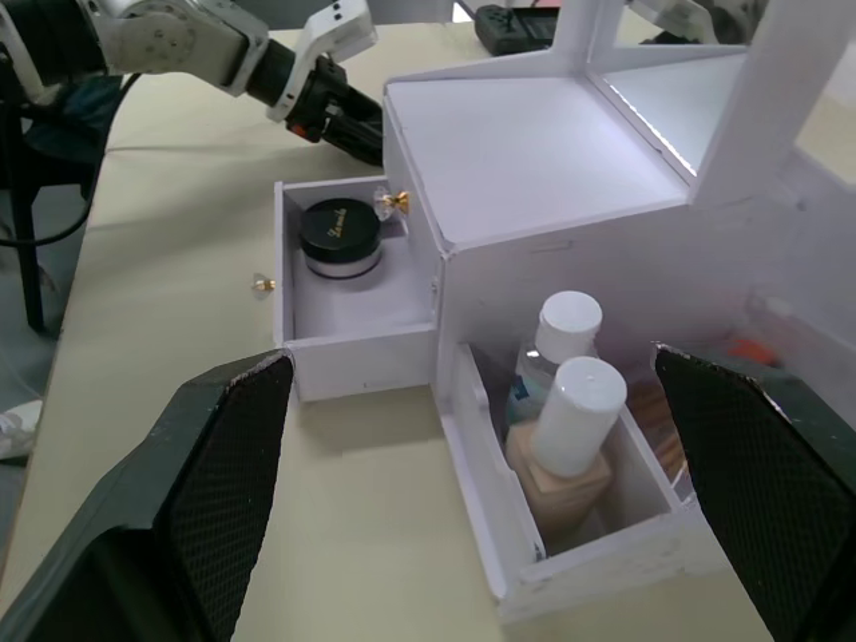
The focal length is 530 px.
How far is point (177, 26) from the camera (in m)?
0.36
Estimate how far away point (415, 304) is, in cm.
34.3
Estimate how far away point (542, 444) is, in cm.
19.9
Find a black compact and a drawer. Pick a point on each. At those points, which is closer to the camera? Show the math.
Black compact: at (340, 228), depth ≈ 34.4 cm
Drawer: at (355, 347), depth ≈ 27.2 cm
Compare the depths: 27.2 < 34.4
Closer to the camera: drawer
